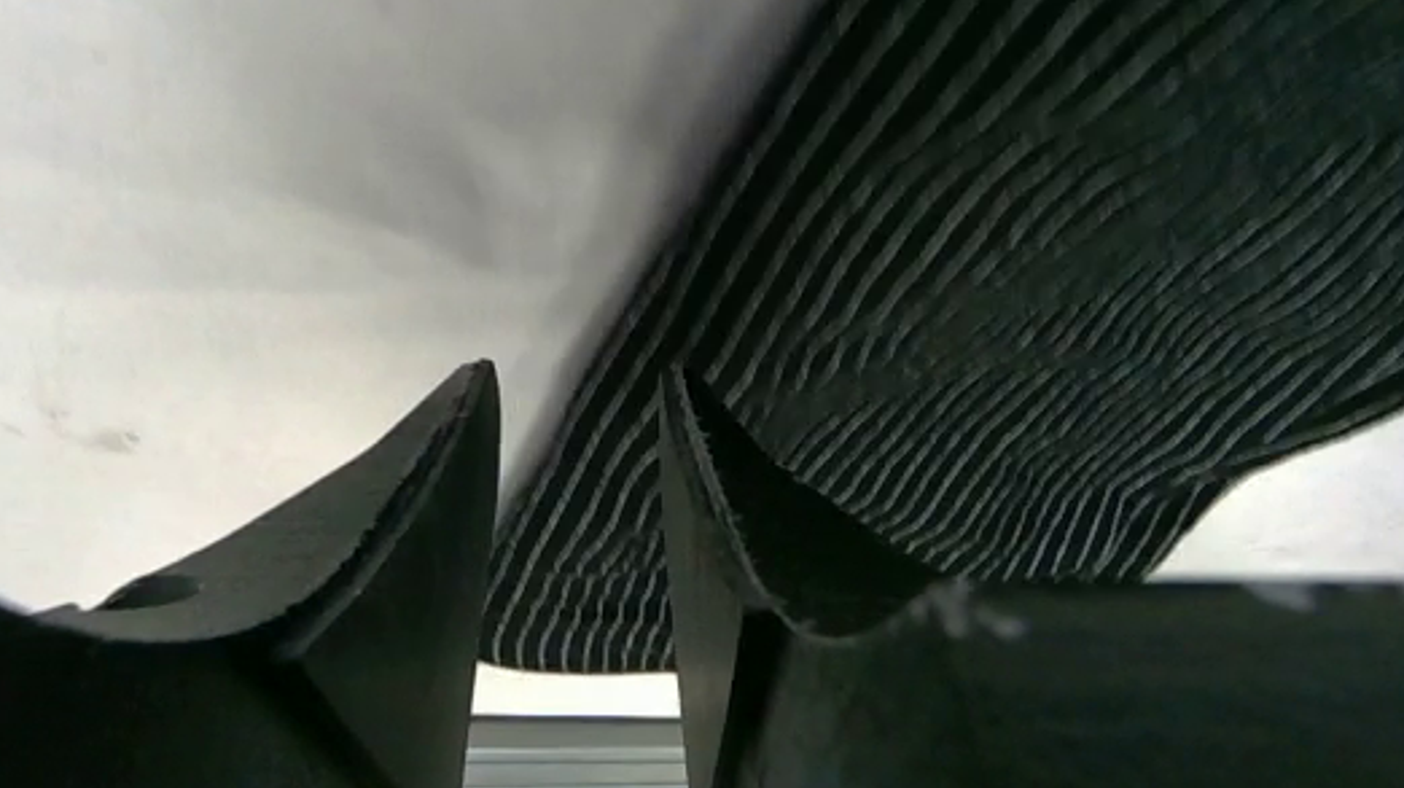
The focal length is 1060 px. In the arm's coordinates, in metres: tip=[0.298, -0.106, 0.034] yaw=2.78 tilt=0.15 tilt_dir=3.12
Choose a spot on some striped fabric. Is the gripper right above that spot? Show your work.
Striped fabric: pixel (1093, 211)
Where the gripper would land: (568, 265)
Error right in the image ≈ 0.080 m
Error up in the image ≈ 0.009 m
Image right, in the arm's axes = (cos(yaw), sin(yaw)) = (cos(2.78), sin(2.78)) = (-0.935, 0.354)
Image up, in the arm's axes = (-sin(yaw), cos(yaw)) = (-0.354, -0.935)
Move = error right × image right + error up × image up = 0.080 × (-0.935, 0.354) + 0.009 × (-0.354, -0.935) = (-0.078, 0.020) m
New position = tip + move = (0.298, -0.106) + (-0.078, 0.020) = (0.220, -0.086) m
Length of the move = √((-0.078)² + 0.020²) = 0.081 m
Lined up (within 0.02 m)? 0.081 ≥ 0.02, so no
